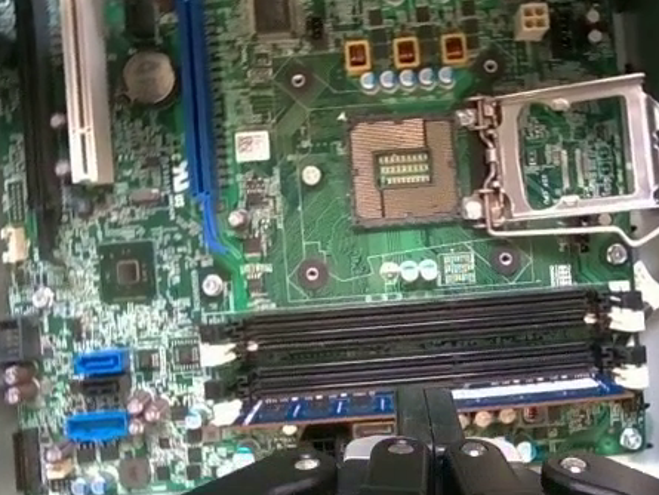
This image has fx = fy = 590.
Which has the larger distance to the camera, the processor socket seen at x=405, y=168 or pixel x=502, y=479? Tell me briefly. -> The processor socket seen at x=405, y=168, by depth.
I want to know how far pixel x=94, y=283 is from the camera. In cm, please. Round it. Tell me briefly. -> Looks like 24 cm.
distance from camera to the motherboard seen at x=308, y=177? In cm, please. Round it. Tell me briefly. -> Roughly 23 cm from the viewpoint.
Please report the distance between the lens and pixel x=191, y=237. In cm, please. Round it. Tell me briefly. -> It's 24 cm away.
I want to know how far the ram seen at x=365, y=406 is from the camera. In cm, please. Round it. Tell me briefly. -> Approximately 21 cm.
